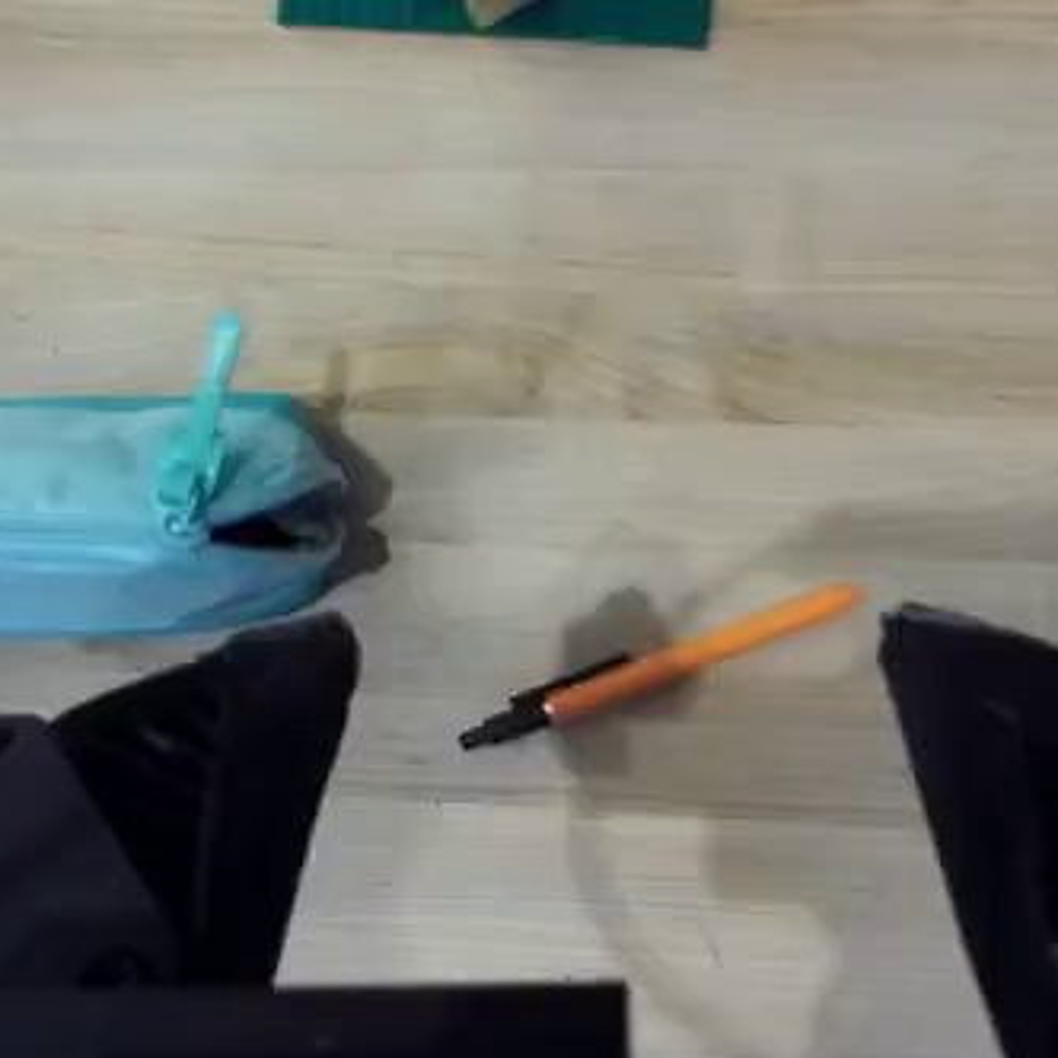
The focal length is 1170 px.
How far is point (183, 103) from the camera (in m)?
0.437
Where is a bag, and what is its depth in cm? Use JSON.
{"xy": [39, 514], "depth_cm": 33.8}
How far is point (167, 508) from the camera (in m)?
0.334
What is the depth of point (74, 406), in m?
0.402
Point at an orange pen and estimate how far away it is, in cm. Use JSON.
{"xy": [619, 680], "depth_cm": 39.7}
